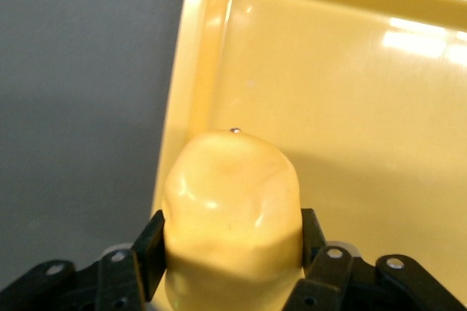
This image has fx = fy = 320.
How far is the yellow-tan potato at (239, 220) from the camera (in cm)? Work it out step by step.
True span ≈ 5.9 cm
Opposite edges: (165, 220), (301, 220)
Span in pixels = 301 − 165 = 136 px
Distance from the camera = focal length × true span ÷ span in pixels = 320 × 5.9 ÷ 136 = 13.9 cm
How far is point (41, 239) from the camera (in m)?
0.247
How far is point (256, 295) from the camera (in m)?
0.129
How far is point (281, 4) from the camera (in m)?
0.223
